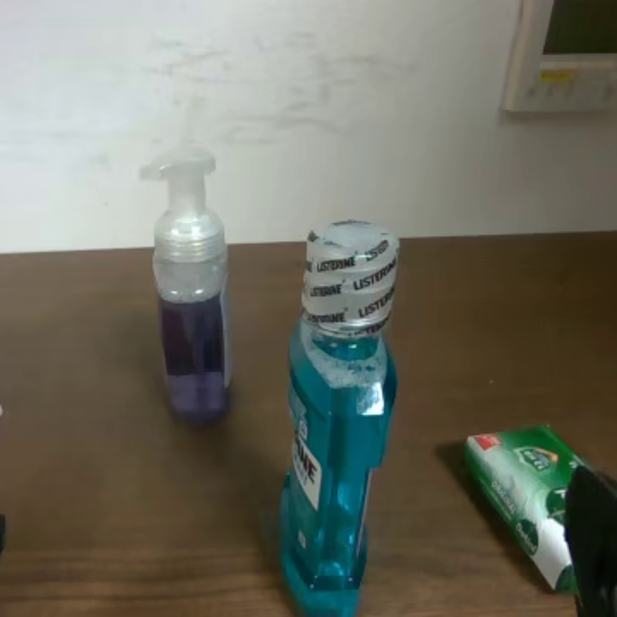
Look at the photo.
[request] If a depth cutoff kept only the closer of the green packet seen at 523,461 and the blue mouthwash bottle seen at 340,359, would the green packet seen at 523,461 be cut out?
[reply] Yes.
[request] Switching sharp focus from the green packet seen at 523,461 to the blue mouthwash bottle seen at 340,359, should the focus distance move farther or nearer?
[reply] Nearer.
[request] If the image were mirrored left-to-right, which side would the green packet seen at 523,461 be on relative to the blue mouthwash bottle seen at 340,359, right or left?
[reply] Left.
[request] From the camera's view, which side of the green packet seen at 523,461 should I push, right or left, to slide it toward the blue mouthwash bottle seen at 340,359?
[reply] Right.
[request] Which of the blue mouthwash bottle seen at 340,359 or the green packet seen at 523,461 leaves more empty space between itself and the bottom of the image?
[reply] The blue mouthwash bottle.
